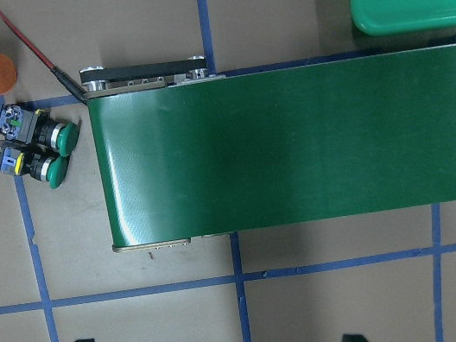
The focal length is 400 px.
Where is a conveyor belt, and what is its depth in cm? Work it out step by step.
Position in the image: (277, 148)
Endpoints: (272, 71), (295, 222)
Span in the image = √((295 - 272)² + (222 - 71)²) = 153 px
Real span ≈ 14.8 cm
Depth = focal length · real span / span in the image = 400 · 14.8 / 153 = 38.7 cm
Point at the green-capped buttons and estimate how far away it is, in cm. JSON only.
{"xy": [45, 168], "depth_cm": 43.5}
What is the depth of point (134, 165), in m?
0.392
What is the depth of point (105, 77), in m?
0.378
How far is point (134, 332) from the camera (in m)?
0.508
